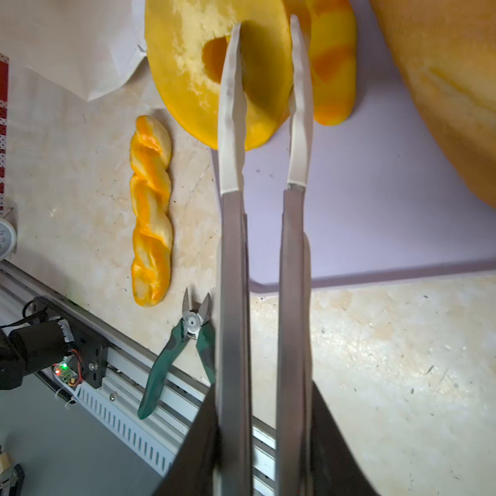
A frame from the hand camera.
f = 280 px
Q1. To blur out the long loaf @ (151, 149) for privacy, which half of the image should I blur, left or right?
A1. left

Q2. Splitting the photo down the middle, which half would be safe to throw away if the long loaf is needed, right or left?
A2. right

